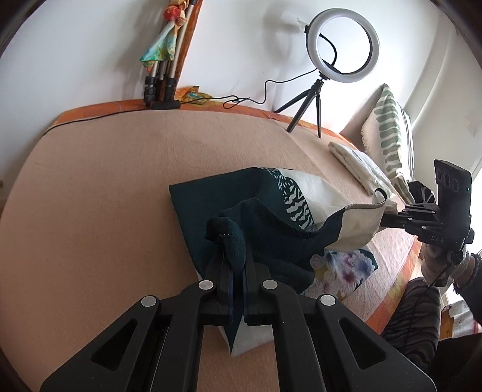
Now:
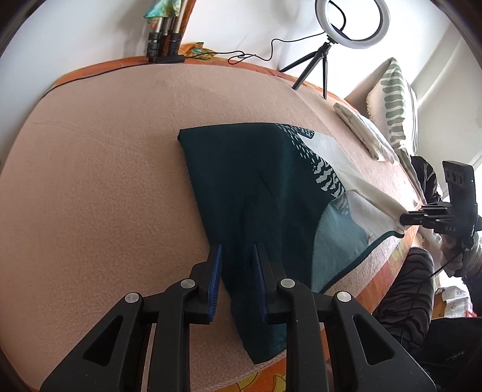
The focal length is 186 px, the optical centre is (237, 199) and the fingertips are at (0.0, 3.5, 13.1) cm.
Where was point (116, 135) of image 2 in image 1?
[111, 190]
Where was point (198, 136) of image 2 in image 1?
[187, 190]
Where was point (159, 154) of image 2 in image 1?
[151, 214]
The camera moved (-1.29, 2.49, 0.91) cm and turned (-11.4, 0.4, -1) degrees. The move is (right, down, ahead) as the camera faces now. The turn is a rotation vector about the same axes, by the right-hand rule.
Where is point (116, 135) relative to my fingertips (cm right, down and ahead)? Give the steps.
Match in image 1: (111, 190)
Lens distortion: too large to triangulate
Estimated depth ≈ 17.4 cm
Right of the camera ≈ -14.1 cm
Down from the camera ≈ -7.5 cm
From the fingertips = (right, down, depth) − fingertips = (-14.1, -7.5, 17.4) − (0.0, 3.5, 13.1) = (-14.1, -11.0, 4.3) cm
Between the fingers? no
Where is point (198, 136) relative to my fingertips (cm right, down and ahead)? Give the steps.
Match in image 1: (187, 190)
Lens distortion: too large to triangulate
Estimated depth ≈ 18.6 cm
Right of the camera ≈ -4.1 cm
Down from the camera ≈ -6.7 cm
From the fingertips = (right, down, depth) − fingertips = (-4.1, -6.7, 18.6) − (0.0, 3.5, 13.1) = (-4.1, -10.2, 5.5) cm
Between the fingers? no
